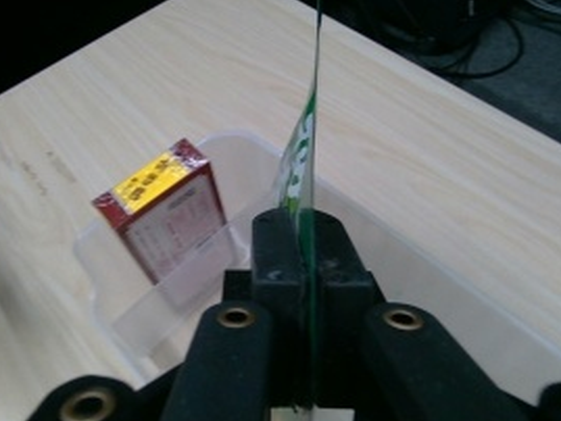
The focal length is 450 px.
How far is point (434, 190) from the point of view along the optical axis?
36.0cm

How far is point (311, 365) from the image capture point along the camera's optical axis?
0.258ft

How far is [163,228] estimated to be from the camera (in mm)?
236

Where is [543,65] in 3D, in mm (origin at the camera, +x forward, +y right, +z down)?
(1342, 746, -414)

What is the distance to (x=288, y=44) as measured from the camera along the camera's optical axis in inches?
18.36

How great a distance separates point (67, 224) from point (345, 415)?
0.848ft

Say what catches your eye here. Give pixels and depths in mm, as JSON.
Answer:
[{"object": "yellow label", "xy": [151, 180], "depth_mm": 222}]

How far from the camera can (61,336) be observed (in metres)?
0.31

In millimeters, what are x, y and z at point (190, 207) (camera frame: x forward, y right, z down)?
(241, -48, -2)

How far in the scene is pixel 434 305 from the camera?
246 millimetres

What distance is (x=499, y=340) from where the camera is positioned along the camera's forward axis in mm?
224

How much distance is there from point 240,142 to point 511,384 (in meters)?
0.20

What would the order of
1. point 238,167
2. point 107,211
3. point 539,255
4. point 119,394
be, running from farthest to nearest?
point 539,255, point 238,167, point 107,211, point 119,394

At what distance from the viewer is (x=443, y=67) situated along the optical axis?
1.37 metres

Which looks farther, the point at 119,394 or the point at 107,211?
the point at 107,211

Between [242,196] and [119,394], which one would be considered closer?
[119,394]

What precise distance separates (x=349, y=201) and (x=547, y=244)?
0.17 meters

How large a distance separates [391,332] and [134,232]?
0.580 ft
